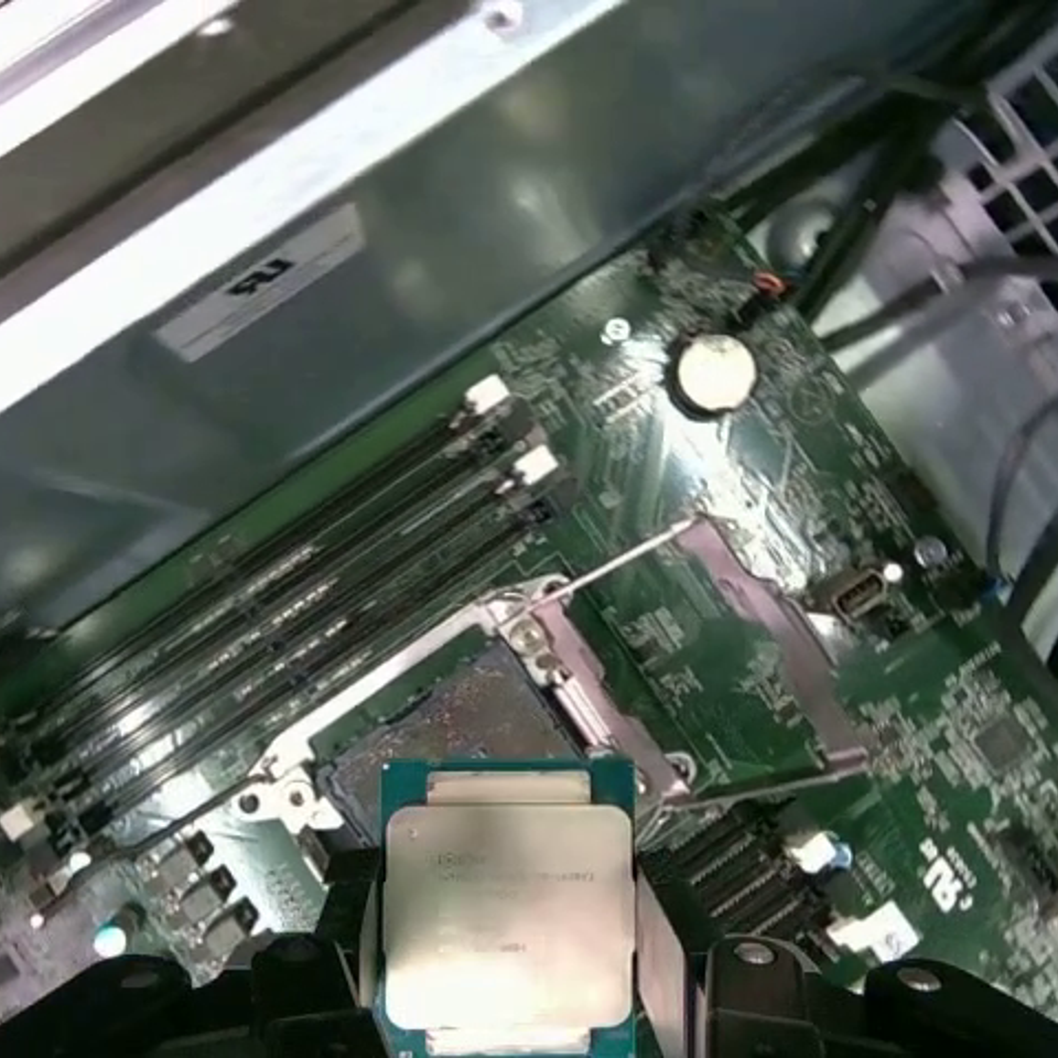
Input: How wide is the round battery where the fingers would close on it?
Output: 0.9 in
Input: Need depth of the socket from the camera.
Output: 8.7 in
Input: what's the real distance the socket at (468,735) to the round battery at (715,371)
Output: 4.4 in
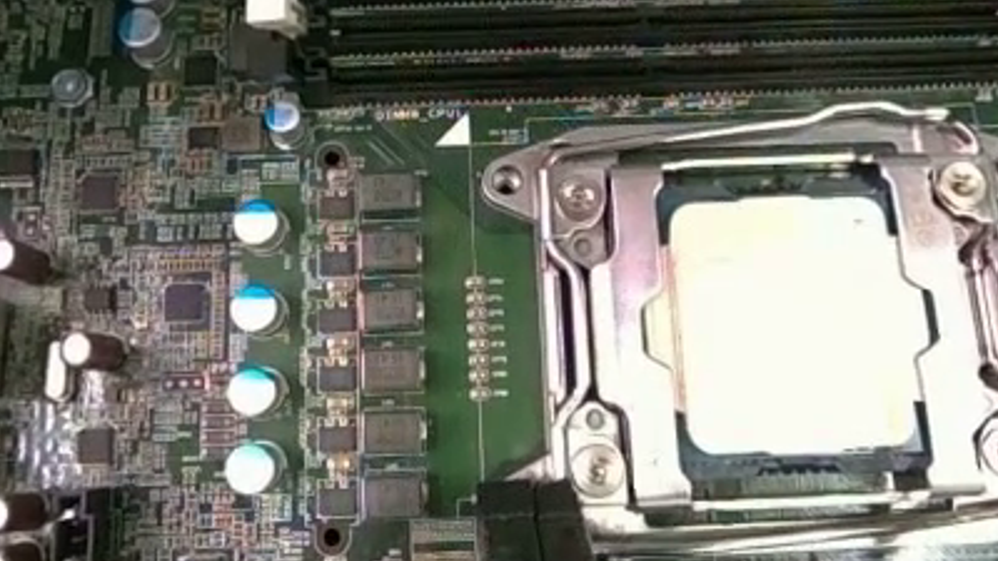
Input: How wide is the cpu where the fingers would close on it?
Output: 1.8 in
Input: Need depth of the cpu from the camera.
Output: 6.6 in
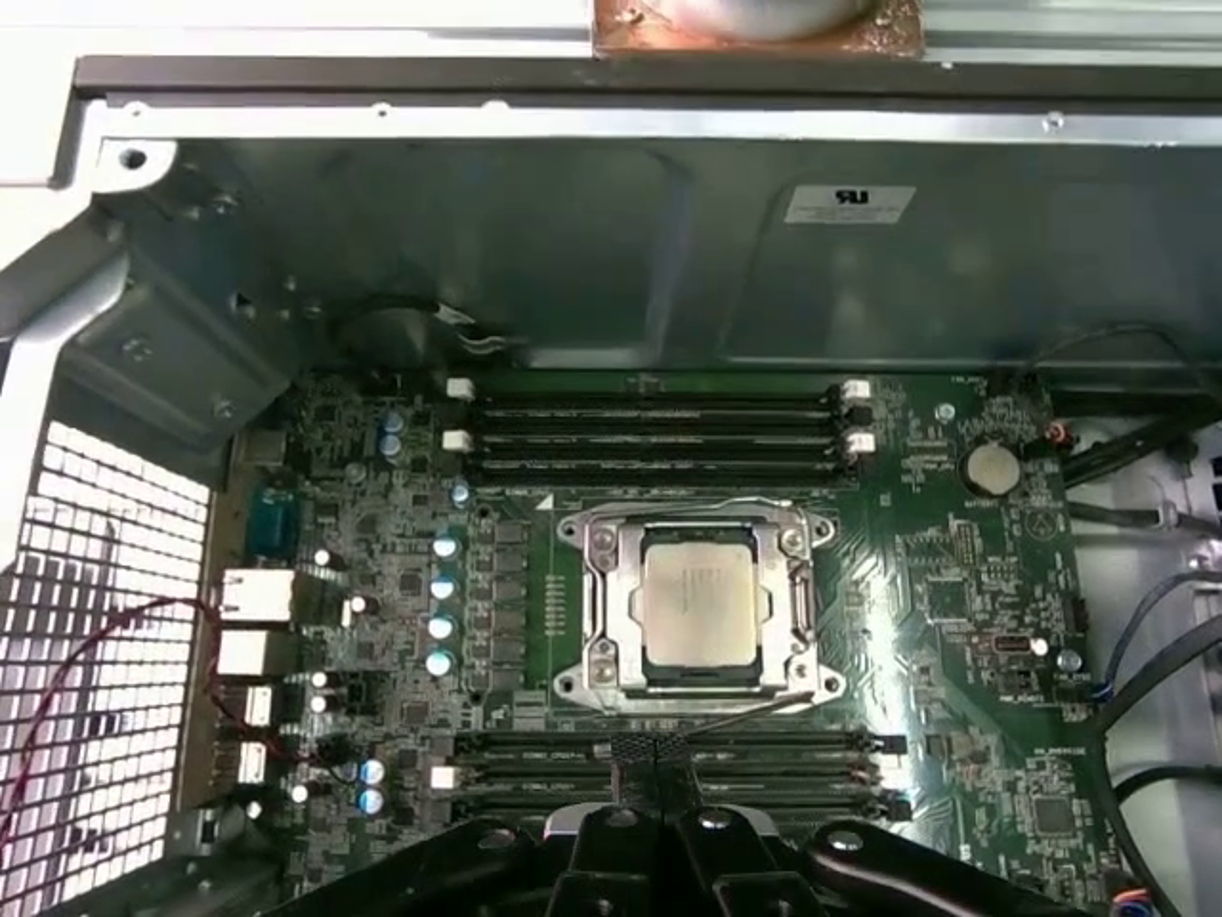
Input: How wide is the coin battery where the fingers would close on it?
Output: 0.8 in
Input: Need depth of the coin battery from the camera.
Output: 11.2 in
